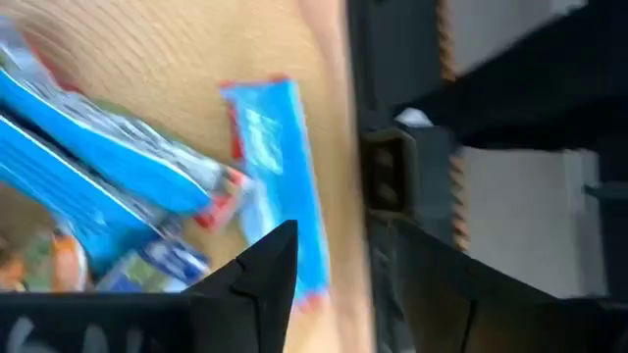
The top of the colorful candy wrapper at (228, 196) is 2 cm above the table.
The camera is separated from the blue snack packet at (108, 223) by 13 cm.
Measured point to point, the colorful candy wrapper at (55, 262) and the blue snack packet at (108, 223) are 2 cm apart.
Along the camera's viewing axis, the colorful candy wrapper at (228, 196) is 14 cm out.
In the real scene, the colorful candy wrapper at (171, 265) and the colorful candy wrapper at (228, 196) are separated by 4 cm, point to point.
